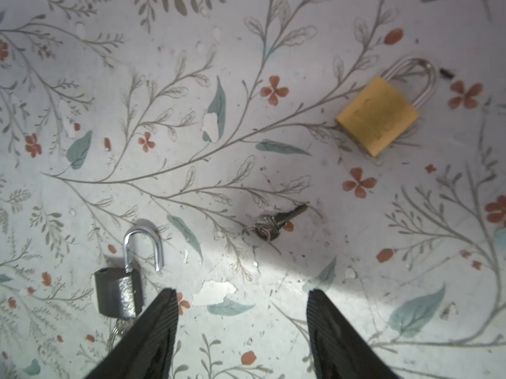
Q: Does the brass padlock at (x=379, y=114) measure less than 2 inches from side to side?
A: yes
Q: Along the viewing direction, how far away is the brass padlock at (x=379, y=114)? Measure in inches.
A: 3.8 inches
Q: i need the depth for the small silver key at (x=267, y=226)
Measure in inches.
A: 5.0 inches
